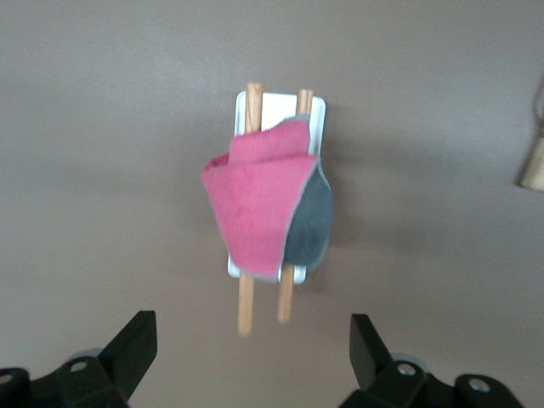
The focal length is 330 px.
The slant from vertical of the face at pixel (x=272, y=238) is 76°.
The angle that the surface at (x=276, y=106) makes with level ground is 11°.
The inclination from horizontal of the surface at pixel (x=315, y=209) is 38°.
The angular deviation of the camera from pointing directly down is 14°.
